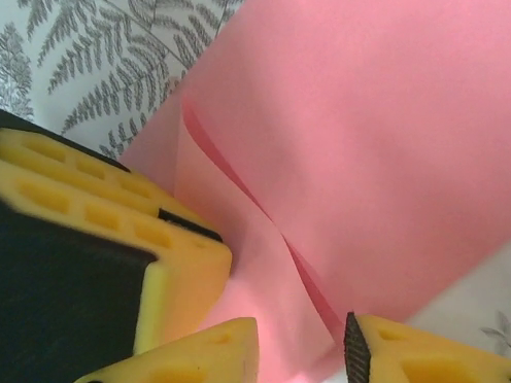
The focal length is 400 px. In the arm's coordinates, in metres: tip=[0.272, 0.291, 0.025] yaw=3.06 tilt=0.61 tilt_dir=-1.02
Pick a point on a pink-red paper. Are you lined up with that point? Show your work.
Pink-red paper: at (407, 93)
Going straight down, the gripper lands at: (327, 314)
Error right in the picture ~ 0.022 m
Error up in the picture ~ 0.057 m
Picture right, in the arm's axes = (cos(yaw), sin(yaw)) = (cos(3.06), sin(3.06)) = (-0.997, 0.082)
Picture up, in the arm's axes = (-sin(yaw), cos(yaw)) = (-0.082, -0.997)
Move = error right * picture right + error up * picture up = 0.022 * (-0.997, 0.082) + 0.057 * (-0.082, -0.997) = (-0.027, -0.055) m
Target = tip + move = (0.272, 0.291) + (-0.027, -0.055) = (0.245, 0.236) m
Length of the move = sqrt((-0.027)**2 + (-0.055)**2) = 0.061 m
Lined up (within 0.02 m)? 0.061 >= 0.02, so no
